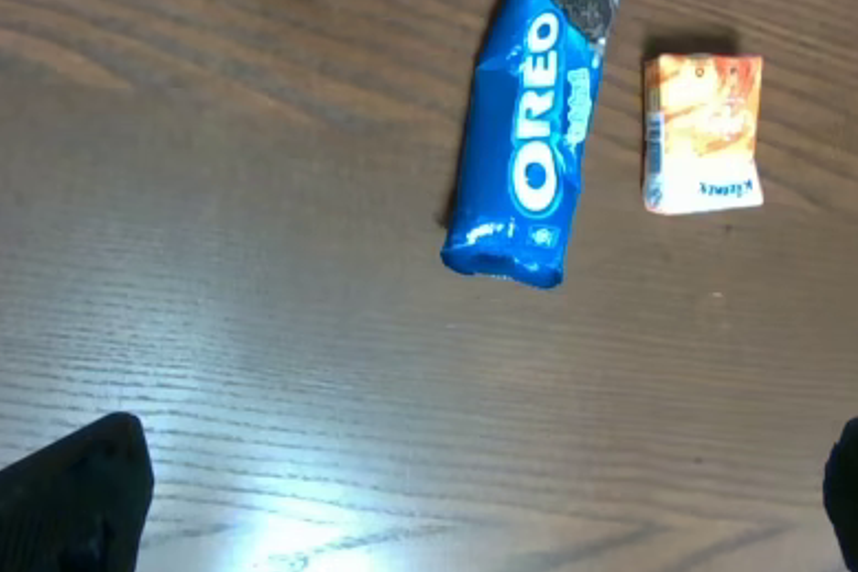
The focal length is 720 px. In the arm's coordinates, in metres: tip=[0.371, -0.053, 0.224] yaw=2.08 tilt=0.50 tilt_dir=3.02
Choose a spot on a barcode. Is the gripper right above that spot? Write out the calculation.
Barcode: pixel (652, 117)
Spot straight below the gripper: (320, 249)
Gap right in the image ~ 0.150 m
Gap up in the image ~ 0.062 m
Image right, in the arm's axes = (cos(yaw), sin(yaw)) = (cos(2.08), sin(2.08)) = (-0.487, 0.873)
Image up, in the arm's axes = (-sin(yaw), cos(yaw)) = (-0.873, -0.487)
Move = gap right * image right + gap up * image up = 0.150 * (-0.487, 0.873) + 0.062 * (-0.873, -0.487) = (-0.127, 0.101) m
New position = tip + move = (0.371, -0.053) + (-0.127, 0.101) = (0.244, 0.048) m
Distance to move = sqrt((-0.127)**2 + 0.101**2) = 0.162 m
Lined up (within 0.02 m)? 0.162 >= 0.02, so no
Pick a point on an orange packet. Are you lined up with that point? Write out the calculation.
Orange packet: pixel (702, 84)
Spot straight below the gripper: (320, 249)
Gap right in the image ~ 0.169 m
Gap up in the image ~ 0.077 m
Image right, in the arm's axes = (cos(yaw), sin(yaw)) = (cos(2.08), sin(2.08)) = (-0.487, 0.873)
Image up, in the arm's axes = (-sin(yaw), cos(yaw)) = (-0.873, -0.487)
Move = gap right * image right + gap up * image up = 0.169 * (-0.487, 0.873) + 0.077 * (-0.873, -0.487) = (-0.150, 0.110) m
New position = tip + move = (0.371, -0.053) + (-0.150, 0.110) = (0.221, 0.057) m
Distance to move = sqrt((-0.150)**2 + 0.110**2) = 0.186 m
Lined up (within 0.02 m)? 0.186 >= 0.02, so no
